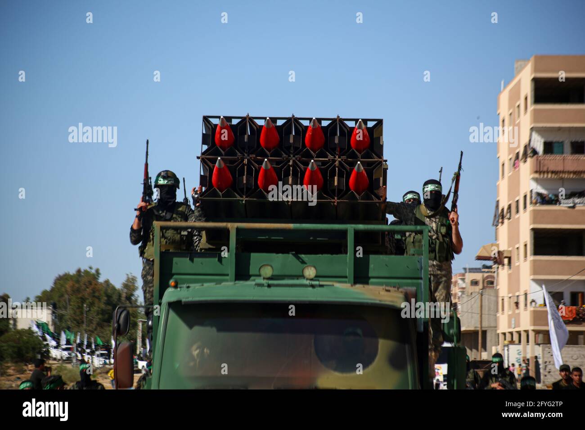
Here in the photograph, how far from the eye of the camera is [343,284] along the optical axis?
21.2 ft

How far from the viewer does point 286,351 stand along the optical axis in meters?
6.05

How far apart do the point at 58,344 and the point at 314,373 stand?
36.2 meters

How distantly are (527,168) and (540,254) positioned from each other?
19.8 feet

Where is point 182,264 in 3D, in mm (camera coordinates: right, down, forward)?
(-1004, 450, 7039)

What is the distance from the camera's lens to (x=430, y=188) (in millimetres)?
9609

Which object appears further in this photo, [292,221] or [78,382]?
[78,382]

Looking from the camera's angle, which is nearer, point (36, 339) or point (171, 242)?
point (171, 242)

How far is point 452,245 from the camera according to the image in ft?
30.0

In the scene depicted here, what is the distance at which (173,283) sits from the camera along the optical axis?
269 inches

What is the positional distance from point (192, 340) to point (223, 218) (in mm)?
2889

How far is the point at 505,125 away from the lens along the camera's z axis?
194 ft

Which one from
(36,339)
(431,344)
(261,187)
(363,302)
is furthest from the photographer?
(36,339)

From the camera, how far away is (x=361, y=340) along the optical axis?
6109 millimetres

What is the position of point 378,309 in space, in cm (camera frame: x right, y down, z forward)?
(68, 75, 619)

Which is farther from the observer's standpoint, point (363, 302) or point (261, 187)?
point (261, 187)

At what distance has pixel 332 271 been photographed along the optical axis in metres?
7.02

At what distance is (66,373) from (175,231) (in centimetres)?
2514

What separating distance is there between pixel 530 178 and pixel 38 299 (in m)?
33.5

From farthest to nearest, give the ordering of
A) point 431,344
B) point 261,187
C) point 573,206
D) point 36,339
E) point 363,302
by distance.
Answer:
point 573,206 > point 36,339 > point 261,187 > point 431,344 > point 363,302

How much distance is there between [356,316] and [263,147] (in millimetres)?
3325

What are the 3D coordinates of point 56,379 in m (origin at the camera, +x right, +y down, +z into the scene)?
(-3.14, 2.18, 10.27)

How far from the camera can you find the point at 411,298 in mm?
6566
